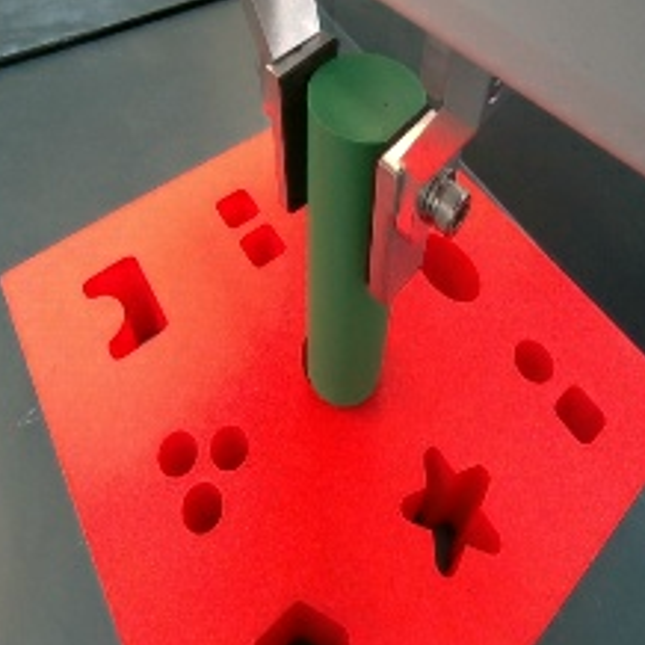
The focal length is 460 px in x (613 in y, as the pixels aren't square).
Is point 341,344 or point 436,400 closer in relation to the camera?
point 341,344

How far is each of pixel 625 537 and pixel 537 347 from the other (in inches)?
3.41

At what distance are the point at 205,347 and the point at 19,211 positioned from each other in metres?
0.19

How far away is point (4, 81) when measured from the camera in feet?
1.22

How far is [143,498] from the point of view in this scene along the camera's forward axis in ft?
0.57

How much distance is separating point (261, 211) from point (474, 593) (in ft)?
0.54

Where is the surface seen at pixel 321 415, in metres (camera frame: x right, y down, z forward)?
(-0.001, 0.029, 0.192)

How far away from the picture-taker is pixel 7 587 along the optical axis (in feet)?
0.67

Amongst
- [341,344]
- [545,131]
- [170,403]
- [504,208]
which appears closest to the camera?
[341,344]

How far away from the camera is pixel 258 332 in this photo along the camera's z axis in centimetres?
21.0

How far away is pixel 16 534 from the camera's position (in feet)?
0.70

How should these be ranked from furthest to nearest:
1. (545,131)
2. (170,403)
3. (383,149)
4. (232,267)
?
(545,131), (232,267), (170,403), (383,149)

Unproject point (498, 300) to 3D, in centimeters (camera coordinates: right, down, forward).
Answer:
(8.6, -0.8, 22.4)

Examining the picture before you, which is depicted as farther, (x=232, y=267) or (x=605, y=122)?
(x=232, y=267)

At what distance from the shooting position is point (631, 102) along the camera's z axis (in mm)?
61

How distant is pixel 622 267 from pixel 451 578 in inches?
7.57

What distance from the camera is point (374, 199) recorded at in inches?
4.98

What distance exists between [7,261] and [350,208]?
259 mm

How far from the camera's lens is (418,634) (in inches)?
6.15

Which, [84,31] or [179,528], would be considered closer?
[179,528]

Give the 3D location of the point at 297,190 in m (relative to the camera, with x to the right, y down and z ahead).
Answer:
(-0.008, -0.032, 0.150)

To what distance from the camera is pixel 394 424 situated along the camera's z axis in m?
0.19

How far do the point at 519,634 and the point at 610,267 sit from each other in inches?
7.52
